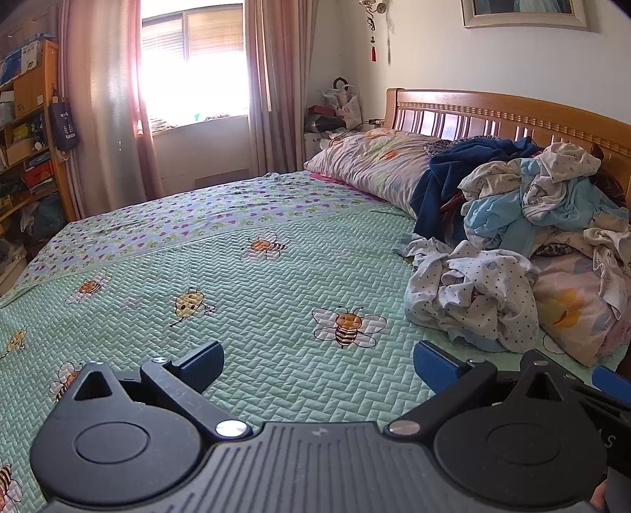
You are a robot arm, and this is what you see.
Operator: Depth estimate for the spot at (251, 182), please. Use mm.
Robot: 1557 millimeters
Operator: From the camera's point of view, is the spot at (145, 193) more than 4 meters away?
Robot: No
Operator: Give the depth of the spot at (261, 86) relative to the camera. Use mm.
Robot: 2072 millimeters
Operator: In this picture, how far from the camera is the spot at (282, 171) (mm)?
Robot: 2440 millimeters
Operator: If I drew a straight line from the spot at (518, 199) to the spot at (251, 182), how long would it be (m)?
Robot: 1.338 meters
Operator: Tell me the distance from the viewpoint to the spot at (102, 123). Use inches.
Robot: 63.8 inches
